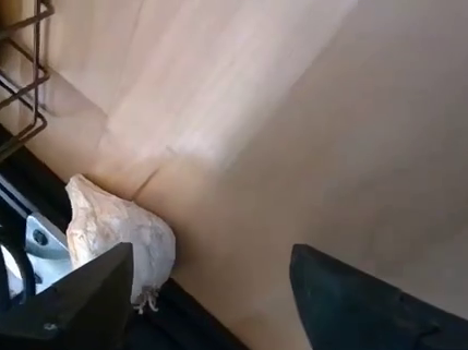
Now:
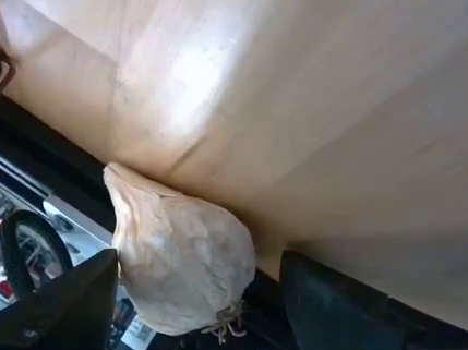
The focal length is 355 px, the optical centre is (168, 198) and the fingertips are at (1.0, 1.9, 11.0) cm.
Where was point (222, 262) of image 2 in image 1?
[157, 246]
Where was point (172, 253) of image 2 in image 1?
[124, 232]
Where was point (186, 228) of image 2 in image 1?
[136, 219]
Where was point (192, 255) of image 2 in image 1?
[137, 236]
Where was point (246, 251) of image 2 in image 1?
[171, 248]
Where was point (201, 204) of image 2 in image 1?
[148, 212]
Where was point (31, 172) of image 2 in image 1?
[25, 195]
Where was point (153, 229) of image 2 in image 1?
[113, 214]
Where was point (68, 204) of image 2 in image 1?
[47, 219]
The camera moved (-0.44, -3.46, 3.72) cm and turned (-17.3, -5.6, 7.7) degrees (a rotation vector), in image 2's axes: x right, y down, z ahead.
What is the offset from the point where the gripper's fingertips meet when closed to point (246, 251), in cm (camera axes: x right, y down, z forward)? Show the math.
In image 1: (171, 248)
Lens distortion: small
With the camera's turn undone = (171, 248) rotated by (17.3, 5.6, -7.7) degrees = (206, 137)
Parallax in y = 137 - 251 = -114 px
Pixels from centre = 137 - 198 = -61 px
Depth = (focal length * move down - pixels from centre * move ahead) / parallax = (355 * (-3.46) - (-61) * 3.72) / (-114) = (-1228.3 - (-226.92)) / (-114) = -1001.38 / (-114) = 8.8 cm
Right of the camera = (x - centre x) * depth / focal length = (246 - 168) * 8.8 / 355 = 1.9 cm
Down from the camera = (y - centre y) * depth / focal length = (251 - 198) * 8.8 / 355 = 1.3 cm
Offset = (right, down, depth) - fingertips = (1.9, 1.3, 8.8) - (1.0, 1.9, 11.0) = (0.9, -0.6, -2.2) cm
If I closed now, would that point be between the fingertips? maybe
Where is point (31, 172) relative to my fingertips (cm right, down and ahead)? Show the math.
In image 1: (25, 195)
Lens distortion: small
With the camera's turn undone = (25, 195) rotated by (17.3, 5.6, -7.7) degrees = (53, 104)
Parallax in y = 104 - 172 = -68 px
Pixels from centre = 104 - 198 = -94 px
Depth = (focal length * move down - pixels from centre * move ahead) / parallax = (355 * (-3.46) - (-94) * 3.72) / (-68) = (-1228.3 - (-349.68)) / (-68) = -878.62 / (-68) = 12.9 cm
Right of the camera = (x - centre x) * depth / focal length = (31 - 168) * 12.9 / 355 = -5.0 cm
Down from the camera = (y - centre y) * depth / focal length = (172 - 198) * 12.9 / 355 = -0.9 cm
Offset = (right, down, depth) - fingertips = (-5.0, -0.9, 12.9) - (1.0, 1.9, 11.0) = (-6.0, -2.8, 1.9) cm
If I closed now, would that point be between the fingertips? no
